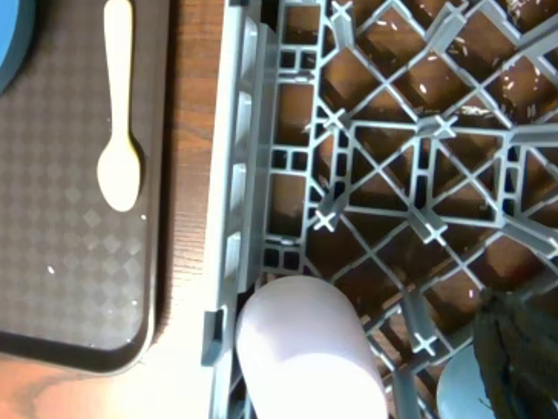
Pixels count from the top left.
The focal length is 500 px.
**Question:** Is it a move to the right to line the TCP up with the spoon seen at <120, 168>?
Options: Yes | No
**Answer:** No

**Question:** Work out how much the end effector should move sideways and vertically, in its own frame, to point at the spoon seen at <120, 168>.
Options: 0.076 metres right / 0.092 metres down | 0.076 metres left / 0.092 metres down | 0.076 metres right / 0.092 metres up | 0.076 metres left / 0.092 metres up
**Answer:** 0.076 metres left / 0.092 metres down

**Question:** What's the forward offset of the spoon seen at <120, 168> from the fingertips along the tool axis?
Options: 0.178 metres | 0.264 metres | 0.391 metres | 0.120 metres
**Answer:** 0.264 metres

